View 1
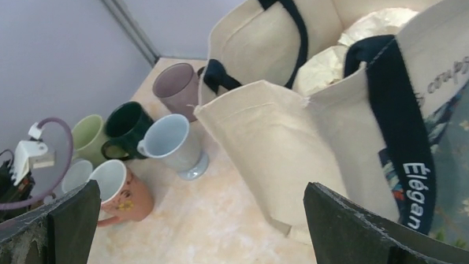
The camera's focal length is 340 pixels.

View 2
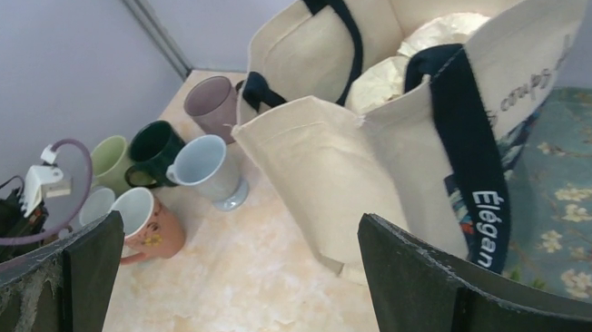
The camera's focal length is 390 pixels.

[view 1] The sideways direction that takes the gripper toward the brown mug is left.
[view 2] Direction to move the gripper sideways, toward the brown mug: left.
